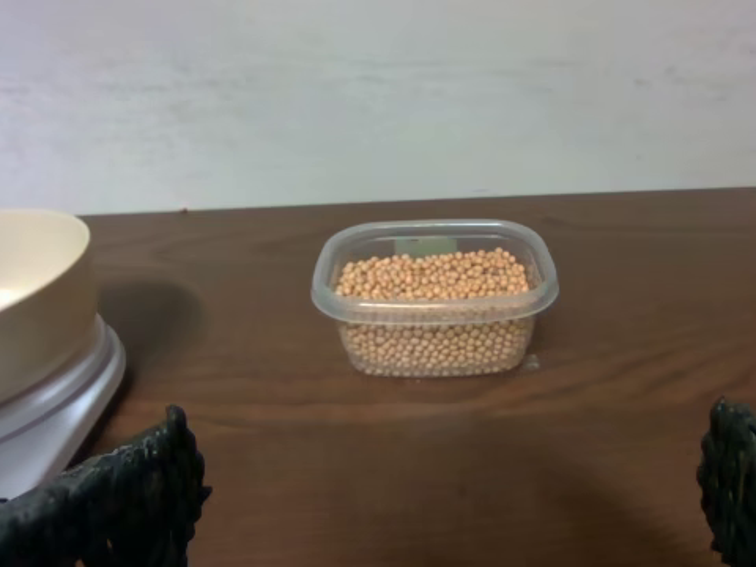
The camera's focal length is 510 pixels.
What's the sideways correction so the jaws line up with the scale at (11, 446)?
Roughly 236 mm left.
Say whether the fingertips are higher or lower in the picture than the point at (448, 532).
The fingertips are higher in the picture.
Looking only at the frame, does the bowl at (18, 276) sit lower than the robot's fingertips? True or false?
False.
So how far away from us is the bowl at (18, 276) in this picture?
Close to 352 mm.
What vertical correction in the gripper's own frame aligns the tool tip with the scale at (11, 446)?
The TCP, moving up or down in the end effector's frame to center on the scale at (11, 446), needs to go 126 mm down.
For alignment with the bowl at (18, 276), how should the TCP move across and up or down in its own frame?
The in-plane displacement from the gripper axis to the bowl at (18, 276) amounts to 297 mm left and 72 mm down.
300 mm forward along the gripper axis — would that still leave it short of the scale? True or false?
false
